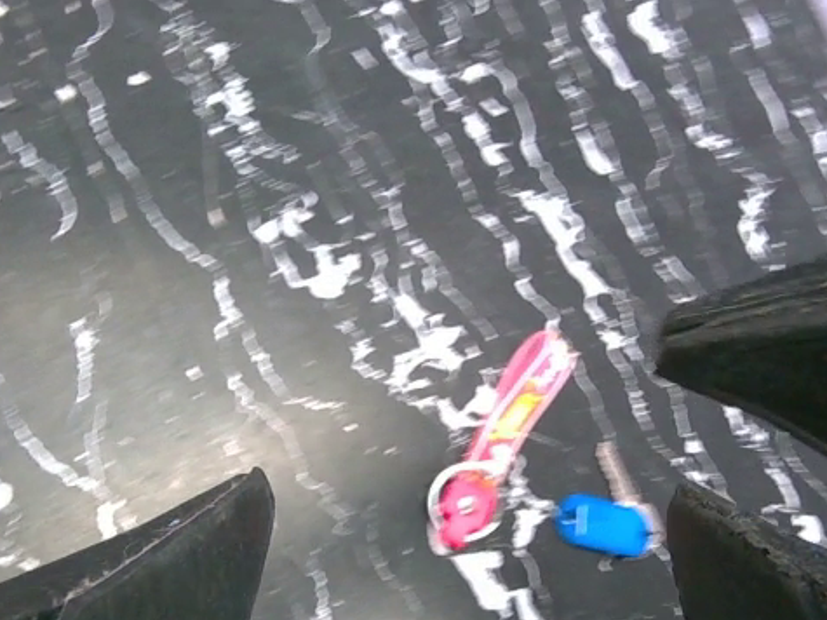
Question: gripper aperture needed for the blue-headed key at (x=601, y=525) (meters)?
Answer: 0.023 m.

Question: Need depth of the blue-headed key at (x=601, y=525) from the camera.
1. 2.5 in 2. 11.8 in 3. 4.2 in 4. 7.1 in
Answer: 2. 11.8 in

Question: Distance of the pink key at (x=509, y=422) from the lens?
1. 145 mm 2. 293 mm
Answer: 2. 293 mm

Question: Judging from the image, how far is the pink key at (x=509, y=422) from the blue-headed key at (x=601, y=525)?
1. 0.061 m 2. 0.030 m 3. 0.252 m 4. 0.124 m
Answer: 1. 0.061 m

